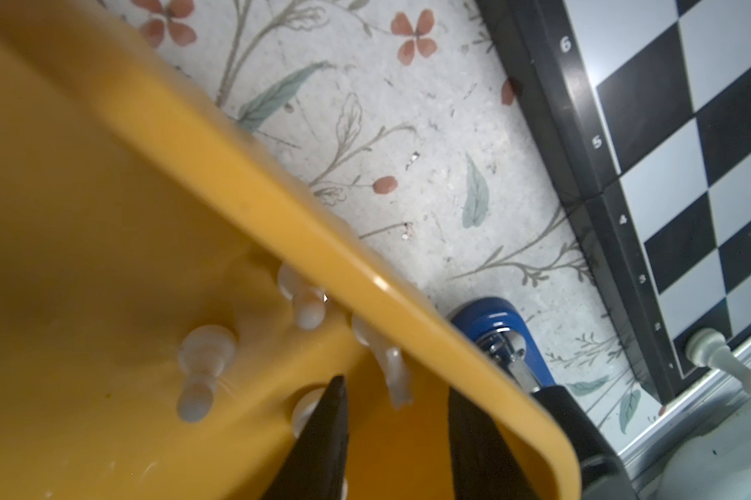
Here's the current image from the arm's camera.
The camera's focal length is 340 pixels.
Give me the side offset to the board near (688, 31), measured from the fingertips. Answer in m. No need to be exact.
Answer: Right: 0.09 meters
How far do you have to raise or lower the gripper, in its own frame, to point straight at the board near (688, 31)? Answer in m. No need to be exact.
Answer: Up: 0.08 meters
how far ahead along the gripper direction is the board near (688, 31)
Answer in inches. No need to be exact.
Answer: About 2 inches
